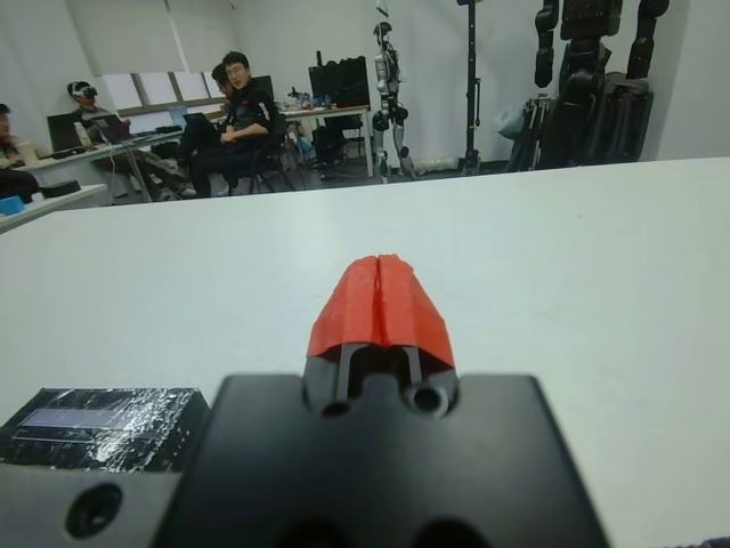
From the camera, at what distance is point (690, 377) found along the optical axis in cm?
18.6

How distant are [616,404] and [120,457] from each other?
0.819 feet

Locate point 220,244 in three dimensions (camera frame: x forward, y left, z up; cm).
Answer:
(45.4, 20.7, 6.8)

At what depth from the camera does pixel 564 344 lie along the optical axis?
222 mm

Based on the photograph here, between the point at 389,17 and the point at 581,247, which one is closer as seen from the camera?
the point at 581,247

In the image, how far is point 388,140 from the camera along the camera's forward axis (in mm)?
2711

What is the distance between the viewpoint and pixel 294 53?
9.583 feet

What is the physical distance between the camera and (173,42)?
9.623 feet

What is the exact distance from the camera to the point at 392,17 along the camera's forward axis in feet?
8.32

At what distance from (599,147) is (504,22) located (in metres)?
1.34

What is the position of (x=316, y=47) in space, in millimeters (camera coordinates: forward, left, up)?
(2863, 504, 2097)

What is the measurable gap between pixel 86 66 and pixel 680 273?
142.27 inches

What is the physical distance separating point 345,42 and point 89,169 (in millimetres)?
2140

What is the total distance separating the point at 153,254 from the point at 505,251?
0.44 metres

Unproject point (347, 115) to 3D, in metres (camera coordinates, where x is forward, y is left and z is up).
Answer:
(3.068, 0.260, 1.621)

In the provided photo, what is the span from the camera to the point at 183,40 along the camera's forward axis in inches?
116.60

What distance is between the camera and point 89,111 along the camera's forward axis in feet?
7.53

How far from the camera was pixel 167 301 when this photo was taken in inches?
13.23

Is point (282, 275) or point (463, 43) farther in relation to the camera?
point (463, 43)

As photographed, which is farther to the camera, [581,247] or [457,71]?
[457,71]

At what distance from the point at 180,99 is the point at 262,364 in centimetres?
380.9

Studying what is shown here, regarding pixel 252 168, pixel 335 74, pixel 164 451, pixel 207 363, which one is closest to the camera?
pixel 164 451

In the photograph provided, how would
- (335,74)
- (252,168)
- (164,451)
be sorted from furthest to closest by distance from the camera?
1. (335,74)
2. (252,168)
3. (164,451)
